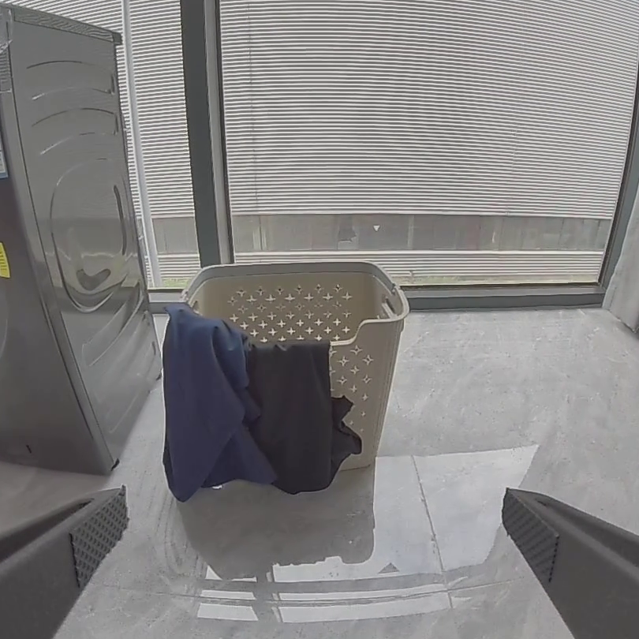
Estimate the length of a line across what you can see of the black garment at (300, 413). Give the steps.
Physical span ≈ 16.5 cm
Edge pixels: (248, 427), (348, 401)
Span in pixels = √((348 − 248)² + (427 − 401)²) = 103 px
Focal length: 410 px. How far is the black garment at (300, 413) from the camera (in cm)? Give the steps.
Distance from the camera = focal length × physical span ÷ span in pixels = 410 × 16.5 ÷ 103 = 65.7 cm
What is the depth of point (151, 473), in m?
0.76
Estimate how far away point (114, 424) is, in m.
0.77
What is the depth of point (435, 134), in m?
1.21
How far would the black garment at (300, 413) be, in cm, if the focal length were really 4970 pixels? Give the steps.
Distance from the camera = focal length × physical span ÷ span in pixels = 4970 × 16.5 ÷ 103 = 796.2 cm
